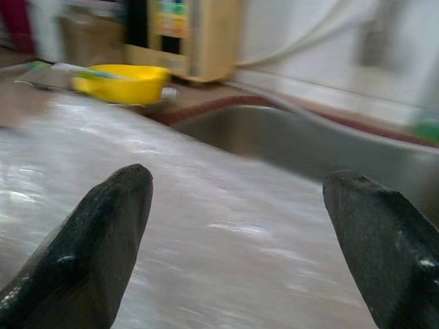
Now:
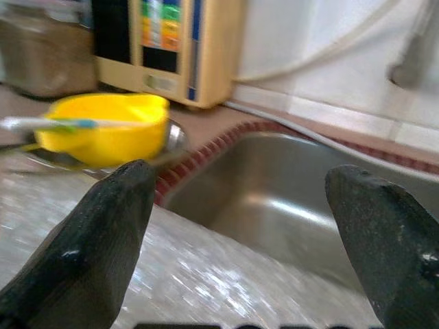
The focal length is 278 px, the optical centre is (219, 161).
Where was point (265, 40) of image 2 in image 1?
[259, 31]
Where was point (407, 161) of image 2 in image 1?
[364, 128]
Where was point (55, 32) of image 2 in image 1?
[97, 24]
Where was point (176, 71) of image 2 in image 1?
[183, 54]
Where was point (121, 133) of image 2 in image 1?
[127, 84]
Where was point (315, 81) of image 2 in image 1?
[299, 64]
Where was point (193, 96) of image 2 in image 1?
[193, 73]
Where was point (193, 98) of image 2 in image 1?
[193, 74]
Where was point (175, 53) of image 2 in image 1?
[182, 40]
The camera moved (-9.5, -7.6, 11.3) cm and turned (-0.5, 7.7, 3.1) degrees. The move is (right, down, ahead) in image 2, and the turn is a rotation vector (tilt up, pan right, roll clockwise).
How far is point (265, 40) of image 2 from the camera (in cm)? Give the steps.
Same point in image 1: (259, 31)
Lens distortion: small
Corrected for the turn = (259, 31) rotated by (0.5, -7.7, -3.1) degrees = (214, 28)
Shift in x = 214 - 265 = -51 px
Pixels from centre = 214 - 219 = -5 px
Depth = (focal length * move right - pixels from centre * move ahead) / shift = (278 * (-9.5) - (-5) * 11.3) / (-51) = (-2641 - (-56.5)) / (-51) = -2584.5 / (-51) = 50.7 cm
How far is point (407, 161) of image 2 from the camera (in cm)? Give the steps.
Same point in image 1: (364, 128)
Lens distortion: small
Corrected for the turn = (364, 128) rotated by (0.5, -7.7, -3.1) degrees = (318, 121)
Shift in x = 318 - 407 = -89 px
Pixels from centre = 318 - 219 = 99 px
Depth = (focal length * move right - pixels from centre * move ahead) / shift = (278 * (-9.5) - 99 * 11.3) / (-89) = (-2641 - 1118.7) / (-89) = -3759.7 / (-89) = 42.2 cm
